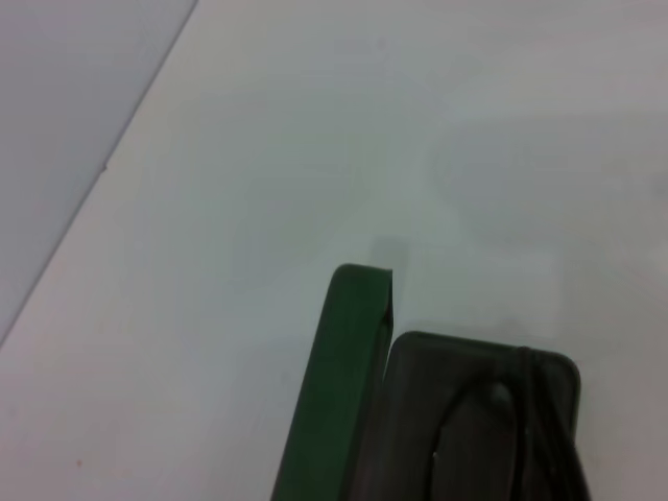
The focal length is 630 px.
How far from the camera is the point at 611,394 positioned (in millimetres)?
215

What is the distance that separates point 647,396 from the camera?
0.210 m

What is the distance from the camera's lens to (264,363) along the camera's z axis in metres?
0.265

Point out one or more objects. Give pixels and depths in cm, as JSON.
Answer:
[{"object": "bench", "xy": [313, 137], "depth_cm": 30.6}]

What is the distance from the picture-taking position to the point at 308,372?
0.171 metres

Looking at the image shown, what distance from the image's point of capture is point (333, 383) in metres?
0.168

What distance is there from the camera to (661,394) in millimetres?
209

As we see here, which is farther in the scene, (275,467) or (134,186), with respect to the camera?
(134,186)

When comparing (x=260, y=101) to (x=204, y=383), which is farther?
(x=260, y=101)

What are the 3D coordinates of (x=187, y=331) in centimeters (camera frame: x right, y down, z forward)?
(-6.2, 3.5, 28.5)

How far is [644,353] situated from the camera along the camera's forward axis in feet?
0.709

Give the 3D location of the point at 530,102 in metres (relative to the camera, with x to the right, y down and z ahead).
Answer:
(0.087, -0.064, 0.272)

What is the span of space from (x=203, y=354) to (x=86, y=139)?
0.448 ft

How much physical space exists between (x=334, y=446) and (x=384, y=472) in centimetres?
6.4

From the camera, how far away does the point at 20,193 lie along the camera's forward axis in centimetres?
30.8

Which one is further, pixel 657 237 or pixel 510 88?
pixel 510 88

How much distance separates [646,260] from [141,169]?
9.55 inches

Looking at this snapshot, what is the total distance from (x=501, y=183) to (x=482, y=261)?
0.036 metres
